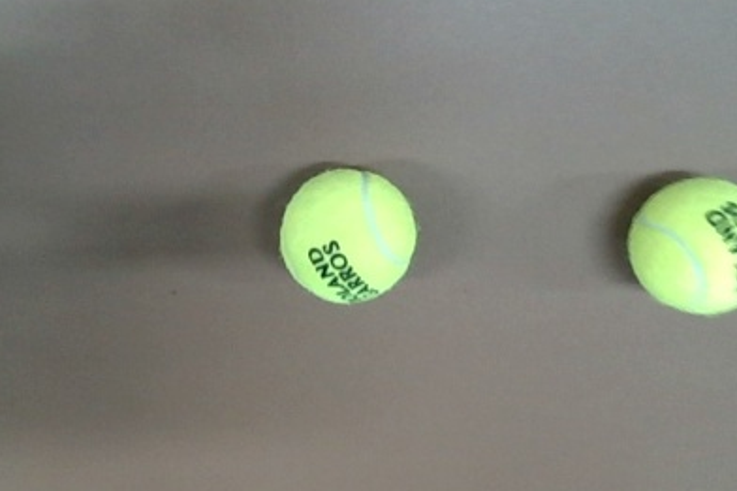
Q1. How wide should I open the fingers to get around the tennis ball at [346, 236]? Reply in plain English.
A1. I'd say 6.6 cm.

